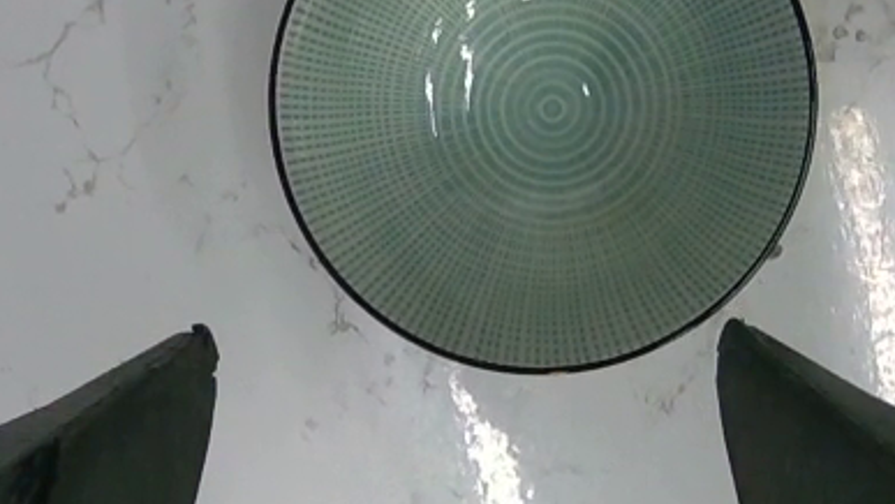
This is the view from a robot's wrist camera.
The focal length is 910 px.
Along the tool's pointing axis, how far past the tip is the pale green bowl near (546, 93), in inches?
4 inches
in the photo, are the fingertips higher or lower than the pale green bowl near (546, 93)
lower
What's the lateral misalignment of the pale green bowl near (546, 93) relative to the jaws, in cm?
2 centimetres right
